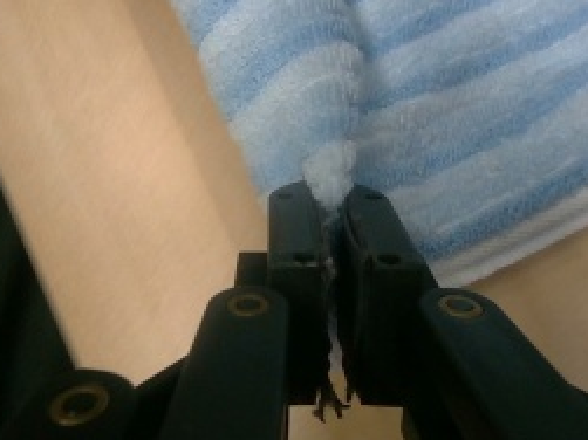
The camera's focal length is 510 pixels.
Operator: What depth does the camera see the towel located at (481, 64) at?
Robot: 0.142 m
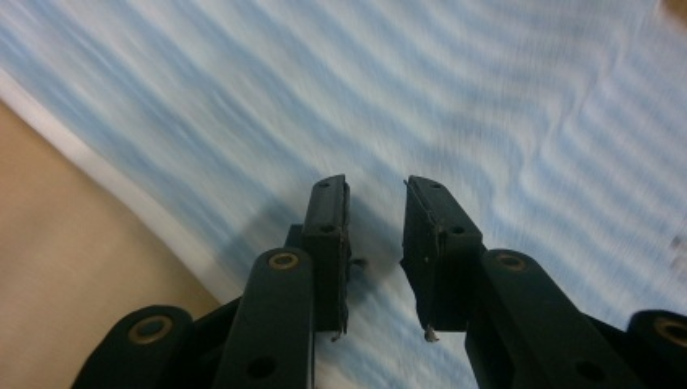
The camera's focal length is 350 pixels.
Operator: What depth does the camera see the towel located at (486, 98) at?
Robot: 0.157 m
